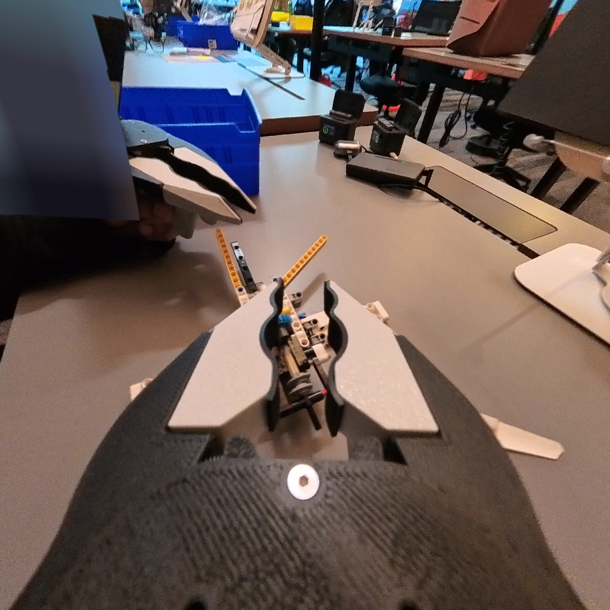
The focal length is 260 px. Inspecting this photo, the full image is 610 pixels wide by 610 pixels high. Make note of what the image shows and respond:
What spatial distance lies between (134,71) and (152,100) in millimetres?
707

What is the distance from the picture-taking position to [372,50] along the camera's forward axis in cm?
197.1

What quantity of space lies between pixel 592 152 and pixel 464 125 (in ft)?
12.948

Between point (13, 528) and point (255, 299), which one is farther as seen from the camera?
point (13, 528)

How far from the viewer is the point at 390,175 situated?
1.449 feet

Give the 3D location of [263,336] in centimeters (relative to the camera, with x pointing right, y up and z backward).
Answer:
(-1.5, -1.2, -9.2)

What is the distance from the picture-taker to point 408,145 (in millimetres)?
612

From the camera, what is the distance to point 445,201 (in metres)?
0.444

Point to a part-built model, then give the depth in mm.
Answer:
(297, 346), 191 mm

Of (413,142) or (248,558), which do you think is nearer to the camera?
(248,558)

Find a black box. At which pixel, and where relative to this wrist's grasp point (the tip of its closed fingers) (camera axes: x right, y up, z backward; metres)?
(382, 166), offset (0.139, 0.231, -0.302)

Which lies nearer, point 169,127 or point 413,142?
point 169,127

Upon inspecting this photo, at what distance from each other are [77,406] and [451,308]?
1.157ft

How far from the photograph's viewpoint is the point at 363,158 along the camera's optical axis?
480 millimetres

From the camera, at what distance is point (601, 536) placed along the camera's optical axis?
16.0 centimetres

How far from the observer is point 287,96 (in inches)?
30.02

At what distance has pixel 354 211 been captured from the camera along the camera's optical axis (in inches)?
15.98

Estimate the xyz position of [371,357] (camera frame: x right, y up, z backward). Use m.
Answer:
(0.022, -0.017, -0.084)

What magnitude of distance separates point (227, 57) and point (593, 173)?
154.7 centimetres
